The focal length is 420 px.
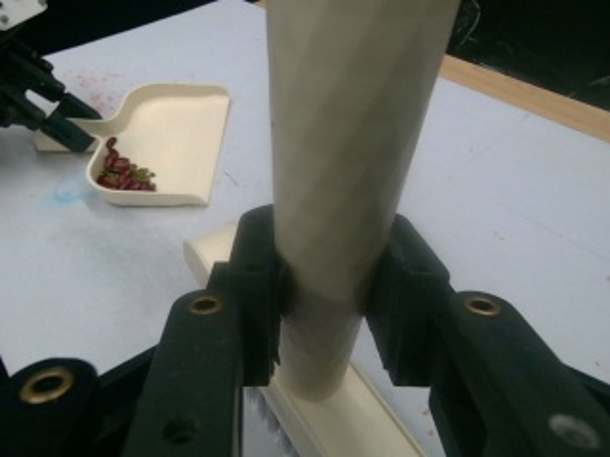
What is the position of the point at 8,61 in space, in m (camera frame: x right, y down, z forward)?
(-0.253, -0.143, 0.340)

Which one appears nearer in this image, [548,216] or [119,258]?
[119,258]

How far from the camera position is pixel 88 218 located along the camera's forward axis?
327 mm

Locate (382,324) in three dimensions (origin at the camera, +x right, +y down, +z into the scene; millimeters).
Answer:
(16, 20, 87)

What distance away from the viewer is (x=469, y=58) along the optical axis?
6.064 ft

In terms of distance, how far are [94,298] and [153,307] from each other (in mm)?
43

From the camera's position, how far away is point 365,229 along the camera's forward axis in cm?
7.6

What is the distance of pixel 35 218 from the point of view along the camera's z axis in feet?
1.077

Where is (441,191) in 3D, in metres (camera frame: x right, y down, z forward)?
(0.114, -0.031, 0.352)

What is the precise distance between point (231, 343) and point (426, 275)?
37mm

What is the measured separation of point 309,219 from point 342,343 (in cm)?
4.6

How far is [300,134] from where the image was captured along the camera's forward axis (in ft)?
0.207

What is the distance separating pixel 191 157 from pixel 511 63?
1.823 metres

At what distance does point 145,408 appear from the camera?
50 millimetres

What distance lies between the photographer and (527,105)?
48.0 cm

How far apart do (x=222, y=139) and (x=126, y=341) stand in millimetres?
217

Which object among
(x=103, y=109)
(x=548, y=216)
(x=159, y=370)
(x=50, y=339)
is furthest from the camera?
(x=103, y=109)

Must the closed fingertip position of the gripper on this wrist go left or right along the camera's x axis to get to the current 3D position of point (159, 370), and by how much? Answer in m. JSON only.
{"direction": "left", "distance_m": 0.024}

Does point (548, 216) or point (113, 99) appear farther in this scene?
point (113, 99)

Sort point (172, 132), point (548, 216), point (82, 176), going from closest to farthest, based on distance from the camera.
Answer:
1. point (548, 216)
2. point (82, 176)
3. point (172, 132)

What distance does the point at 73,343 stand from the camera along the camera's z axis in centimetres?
25.3

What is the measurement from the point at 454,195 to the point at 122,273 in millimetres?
267

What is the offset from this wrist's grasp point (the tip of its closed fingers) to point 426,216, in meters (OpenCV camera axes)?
(0.092, -0.016, 0.220)

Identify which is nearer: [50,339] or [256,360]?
[256,360]

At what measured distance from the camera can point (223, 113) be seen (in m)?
0.433

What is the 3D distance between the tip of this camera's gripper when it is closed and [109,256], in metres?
0.240

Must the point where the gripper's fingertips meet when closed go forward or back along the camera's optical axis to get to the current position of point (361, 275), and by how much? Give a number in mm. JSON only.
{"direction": "back", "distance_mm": 27}
